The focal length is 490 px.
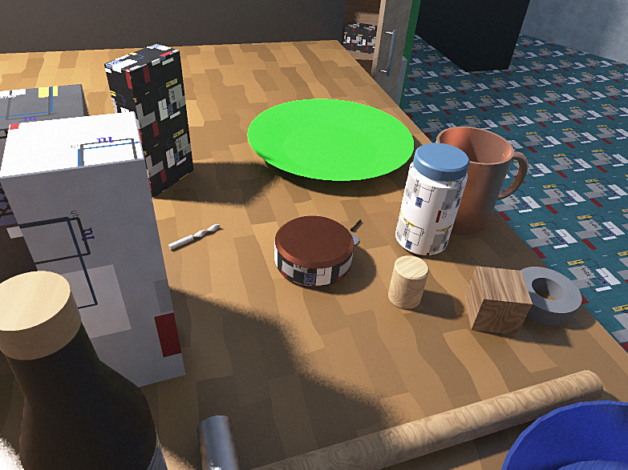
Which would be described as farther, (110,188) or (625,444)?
(625,444)

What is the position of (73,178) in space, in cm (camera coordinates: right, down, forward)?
(-13.7, -3.2, 27.8)

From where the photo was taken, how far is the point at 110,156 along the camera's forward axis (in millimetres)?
285

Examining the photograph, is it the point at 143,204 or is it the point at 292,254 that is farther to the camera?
the point at 292,254

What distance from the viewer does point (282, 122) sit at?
77.1 cm

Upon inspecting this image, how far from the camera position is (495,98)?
8.532ft

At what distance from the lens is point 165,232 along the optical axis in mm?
569

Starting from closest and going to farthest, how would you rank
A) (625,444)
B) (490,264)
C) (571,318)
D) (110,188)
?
(110,188) → (625,444) → (571,318) → (490,264)

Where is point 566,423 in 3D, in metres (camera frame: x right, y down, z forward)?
(0.192, 0.143, 0.372)

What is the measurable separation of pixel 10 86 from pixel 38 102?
23.85 inches

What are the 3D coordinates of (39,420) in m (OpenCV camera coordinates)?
(-0.116, 0.079, 0.207)

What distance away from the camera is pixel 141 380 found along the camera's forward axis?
0.409m

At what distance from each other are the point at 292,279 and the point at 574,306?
0.285 metres

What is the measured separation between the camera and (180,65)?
0.576 meters

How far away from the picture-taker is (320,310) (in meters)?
0.491

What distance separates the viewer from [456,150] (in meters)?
0.517

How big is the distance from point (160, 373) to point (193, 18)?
826 mm

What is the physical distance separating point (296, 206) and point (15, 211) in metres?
0.375

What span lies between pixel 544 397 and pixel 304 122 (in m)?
0.536

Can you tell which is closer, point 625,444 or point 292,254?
point 625,444

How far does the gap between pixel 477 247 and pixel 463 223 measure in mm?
33

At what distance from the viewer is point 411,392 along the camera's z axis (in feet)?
1.394

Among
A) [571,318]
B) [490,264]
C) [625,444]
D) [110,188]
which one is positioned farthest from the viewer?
[490,264]
